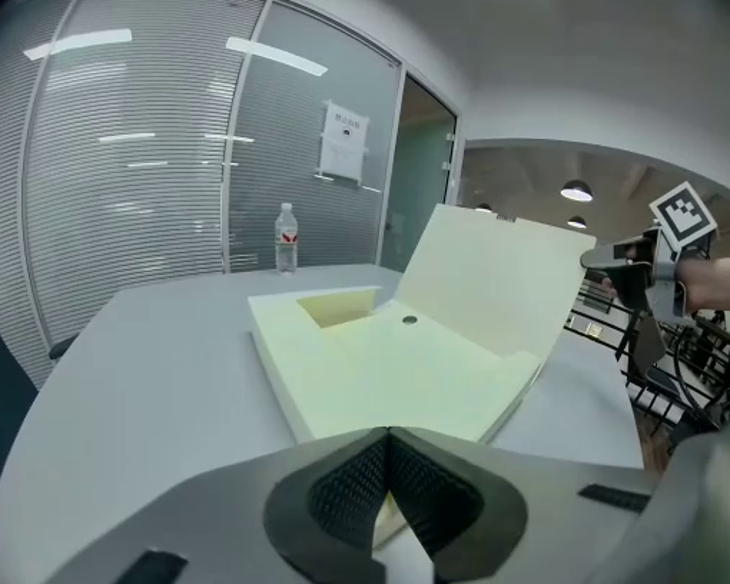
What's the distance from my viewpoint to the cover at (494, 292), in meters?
0.312 m
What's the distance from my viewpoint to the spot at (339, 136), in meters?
1.270 m
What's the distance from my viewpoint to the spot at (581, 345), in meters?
0.371 m
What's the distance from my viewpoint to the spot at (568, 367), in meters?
0.277 m
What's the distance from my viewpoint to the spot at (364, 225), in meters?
1.603 m
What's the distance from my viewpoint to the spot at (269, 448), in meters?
0.137 m
